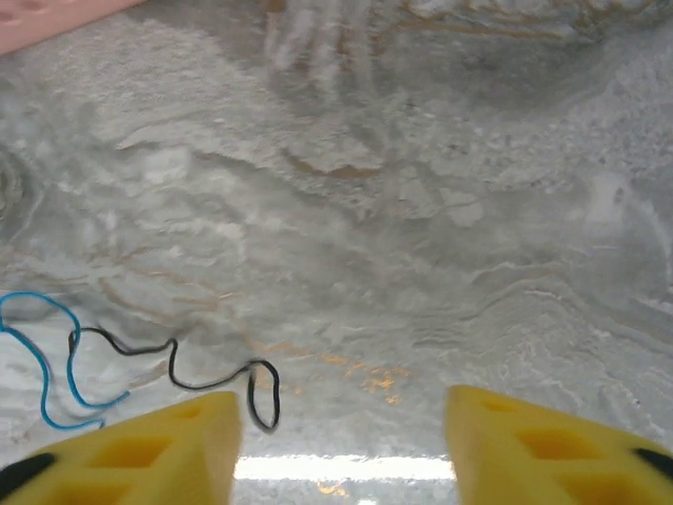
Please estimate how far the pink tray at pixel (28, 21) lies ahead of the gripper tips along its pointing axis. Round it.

13 centimetres from the fingertips.

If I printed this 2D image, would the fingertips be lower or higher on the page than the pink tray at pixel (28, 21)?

The fingertips are lower in the 2D image.

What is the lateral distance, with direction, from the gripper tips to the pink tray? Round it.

Roughly 13 centimetres to the left.

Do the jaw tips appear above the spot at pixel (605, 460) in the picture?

Yes.

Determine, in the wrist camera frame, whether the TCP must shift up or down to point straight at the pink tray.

Should be up.

